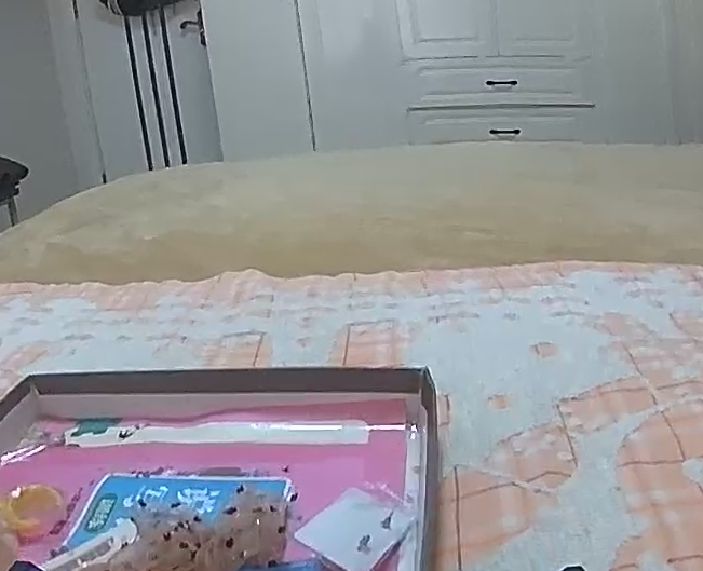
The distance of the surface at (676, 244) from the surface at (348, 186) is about 0.6 m.
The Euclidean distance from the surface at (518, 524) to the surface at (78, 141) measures 3.6 m.
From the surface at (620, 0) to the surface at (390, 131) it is 1.2 m.
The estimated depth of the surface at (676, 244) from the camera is 0.8 m.
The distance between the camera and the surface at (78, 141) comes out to 3.4 m.
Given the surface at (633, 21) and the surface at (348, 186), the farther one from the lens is the surface at (633, 21).
